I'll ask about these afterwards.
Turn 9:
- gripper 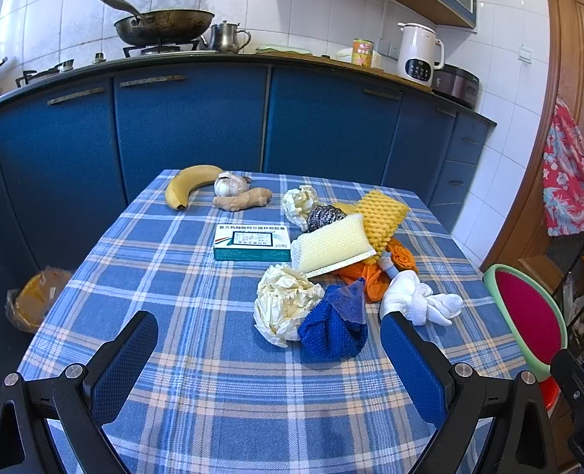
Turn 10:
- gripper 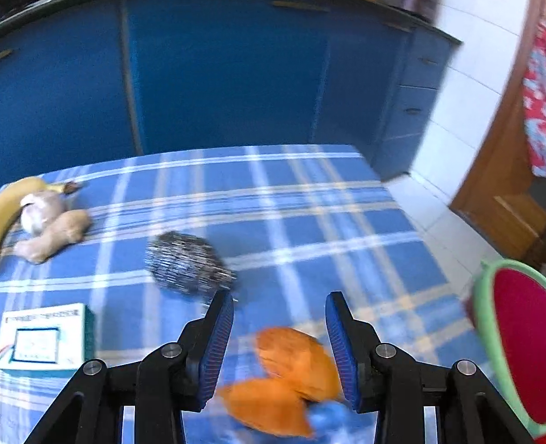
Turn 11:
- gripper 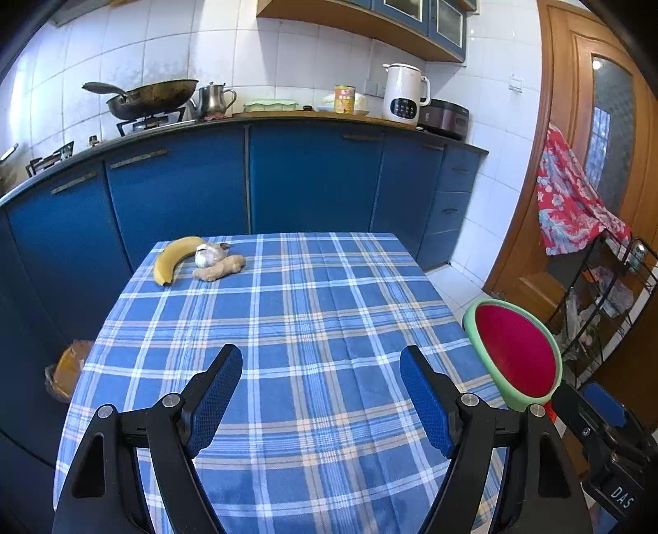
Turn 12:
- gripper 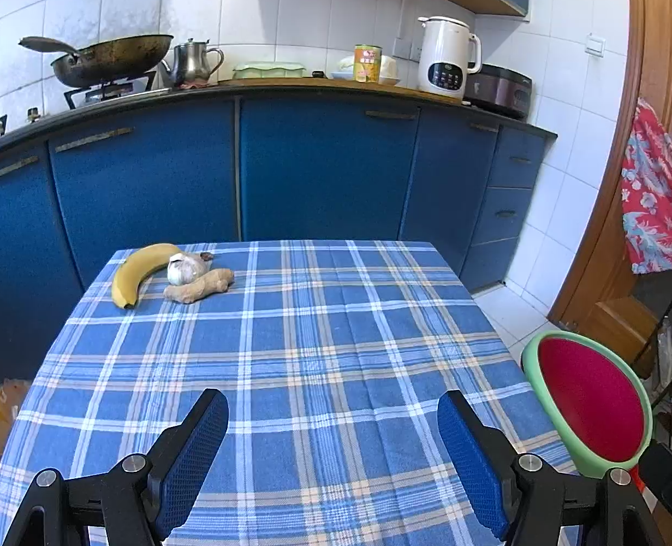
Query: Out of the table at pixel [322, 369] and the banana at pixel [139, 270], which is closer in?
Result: table
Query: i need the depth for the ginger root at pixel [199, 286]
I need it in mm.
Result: 395
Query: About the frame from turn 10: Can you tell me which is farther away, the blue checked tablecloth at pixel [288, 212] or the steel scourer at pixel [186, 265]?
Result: blue checked tablecloth
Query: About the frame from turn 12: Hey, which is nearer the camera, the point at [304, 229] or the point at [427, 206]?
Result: point at [304, 229]
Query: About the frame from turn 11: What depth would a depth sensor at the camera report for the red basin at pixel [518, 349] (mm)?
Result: 430
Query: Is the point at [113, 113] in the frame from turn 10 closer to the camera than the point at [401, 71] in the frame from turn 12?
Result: Yes
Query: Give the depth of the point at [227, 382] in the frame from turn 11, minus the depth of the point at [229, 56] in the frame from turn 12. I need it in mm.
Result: -829
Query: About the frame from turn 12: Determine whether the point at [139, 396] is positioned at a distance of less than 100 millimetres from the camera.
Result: No
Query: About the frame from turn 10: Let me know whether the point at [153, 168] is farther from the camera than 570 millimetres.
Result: No
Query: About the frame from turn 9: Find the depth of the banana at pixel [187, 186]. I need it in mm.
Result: 406
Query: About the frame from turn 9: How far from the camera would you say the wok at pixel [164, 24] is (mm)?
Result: 490
